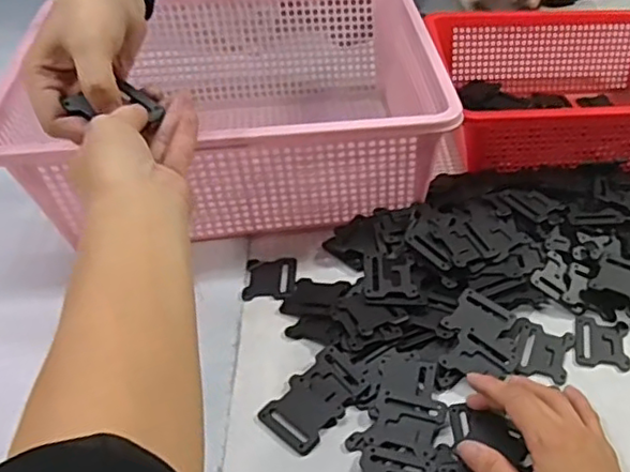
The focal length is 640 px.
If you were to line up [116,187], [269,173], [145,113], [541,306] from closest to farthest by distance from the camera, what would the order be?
[116,187] → [145,113] → [541,306] → [269,173]

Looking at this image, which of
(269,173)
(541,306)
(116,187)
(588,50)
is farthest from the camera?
(588,50)

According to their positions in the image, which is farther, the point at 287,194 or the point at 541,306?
the point at 287,194

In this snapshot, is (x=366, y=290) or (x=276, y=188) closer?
(x=366, y=290)

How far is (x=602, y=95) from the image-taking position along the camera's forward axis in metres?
0.80

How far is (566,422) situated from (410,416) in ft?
0.36

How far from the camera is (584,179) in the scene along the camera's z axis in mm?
596

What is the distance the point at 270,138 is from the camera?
1.795ft

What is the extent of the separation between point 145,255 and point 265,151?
233 mm

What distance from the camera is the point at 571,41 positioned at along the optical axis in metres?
0.80

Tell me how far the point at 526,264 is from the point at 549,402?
0.522 ft

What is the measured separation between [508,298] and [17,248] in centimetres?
44.9

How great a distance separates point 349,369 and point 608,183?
1.049 feet

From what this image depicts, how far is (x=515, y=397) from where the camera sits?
407mm

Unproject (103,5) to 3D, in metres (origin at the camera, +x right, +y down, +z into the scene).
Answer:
(-0.132, -0.149, 0.470)

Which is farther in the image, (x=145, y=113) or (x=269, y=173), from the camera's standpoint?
(x=269, y=173)

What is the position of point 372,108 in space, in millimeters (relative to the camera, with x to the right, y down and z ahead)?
(75, -156, 805)

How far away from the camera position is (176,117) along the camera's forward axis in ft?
1.55

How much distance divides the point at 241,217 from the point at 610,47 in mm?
531

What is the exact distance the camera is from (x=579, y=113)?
58.5cm

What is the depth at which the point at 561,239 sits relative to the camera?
561 millimetres

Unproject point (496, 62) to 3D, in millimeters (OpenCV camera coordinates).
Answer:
(234, -222, 805)

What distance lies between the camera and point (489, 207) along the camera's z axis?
0.59m
